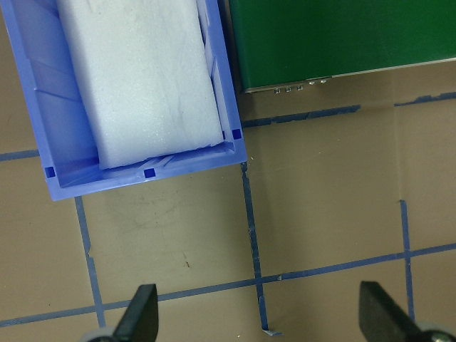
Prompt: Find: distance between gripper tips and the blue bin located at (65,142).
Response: ~0.290 m.

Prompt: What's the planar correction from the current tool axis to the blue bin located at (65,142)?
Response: Left 0.191 m; up 0.069 m.

